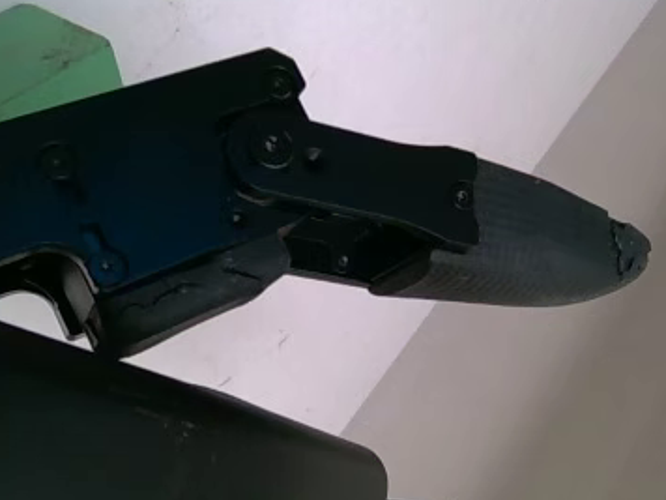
1. Could you check if point x=6, y=25 is closer to the camera than 590 millimetres? Reply YES or NO.
YES
2. Is point x=238, y=169 nearer to the camera than point x=610, y=55, or the other way round?
point x=238, y=169
3. Estimate depth: point x=320, y=405. Use mm. A rough figure will do.
599 millimetres
4. Is the green block at x=8, y=64 or is point x=474, y=328 the farther one from the camera?
point x=474, y=328
5. Now find how far the green block at x=8, y=64 is from point x=238, y=169. Use mm. A rough figure will do.
164 millimetres
6. 2000 millimetres — is point x=655, y=143 closer than that to the camera? Reply YES or NO.
YES
